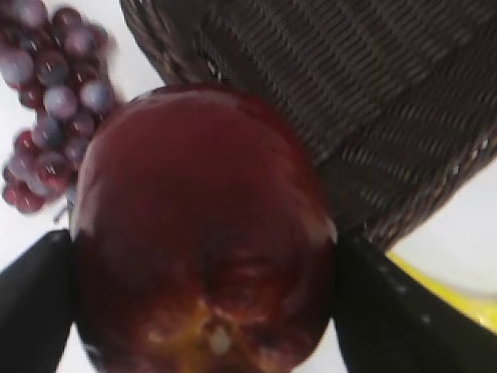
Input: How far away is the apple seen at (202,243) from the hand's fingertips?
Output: 29 mm away.
